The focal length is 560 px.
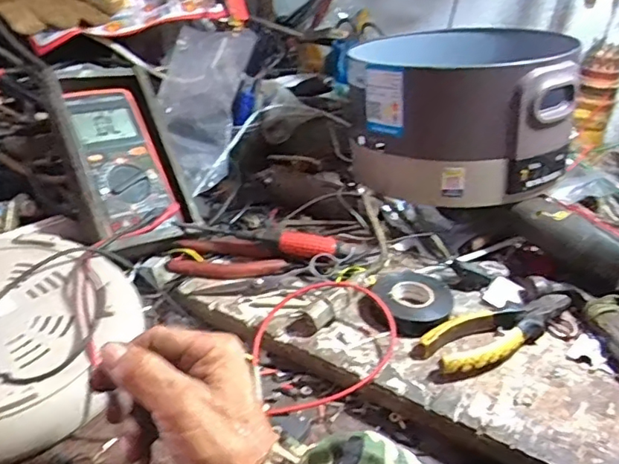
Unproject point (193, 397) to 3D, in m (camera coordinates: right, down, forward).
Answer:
(-0.064, 0.090, 0.306)

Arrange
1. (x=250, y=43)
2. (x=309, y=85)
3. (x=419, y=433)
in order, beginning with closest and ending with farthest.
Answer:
(x=419, y=433) < (x=250, y=43) < (x=309, y=85)

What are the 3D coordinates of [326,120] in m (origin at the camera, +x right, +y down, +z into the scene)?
(0.024, -0.152, 0.761)

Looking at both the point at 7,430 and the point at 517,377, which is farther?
the point at 517,377

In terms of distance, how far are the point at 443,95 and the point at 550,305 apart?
0.734ft

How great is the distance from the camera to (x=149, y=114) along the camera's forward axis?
2.035ft

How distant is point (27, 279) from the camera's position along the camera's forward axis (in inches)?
18.97

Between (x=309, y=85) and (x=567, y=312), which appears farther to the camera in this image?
(x=309, y=85)

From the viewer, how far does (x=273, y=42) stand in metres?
0.90

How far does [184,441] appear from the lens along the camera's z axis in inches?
11.75

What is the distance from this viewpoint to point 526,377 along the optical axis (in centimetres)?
45.6

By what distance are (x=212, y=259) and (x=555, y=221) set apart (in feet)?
1.12

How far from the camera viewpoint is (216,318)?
509 millimetres

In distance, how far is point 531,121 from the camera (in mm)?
536

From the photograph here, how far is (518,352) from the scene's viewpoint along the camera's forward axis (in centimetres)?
48.0

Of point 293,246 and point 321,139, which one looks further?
point 321,139

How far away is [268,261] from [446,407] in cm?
22.4

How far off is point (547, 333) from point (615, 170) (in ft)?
1.15

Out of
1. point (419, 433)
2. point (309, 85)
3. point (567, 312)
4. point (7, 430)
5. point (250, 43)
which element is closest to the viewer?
point (7, 430)

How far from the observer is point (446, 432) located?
425 mm

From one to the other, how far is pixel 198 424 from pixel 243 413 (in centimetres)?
2.9

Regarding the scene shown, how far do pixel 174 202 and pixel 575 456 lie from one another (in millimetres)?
426

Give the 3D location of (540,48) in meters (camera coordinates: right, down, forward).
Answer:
(0.300, -0.238, 0.727)
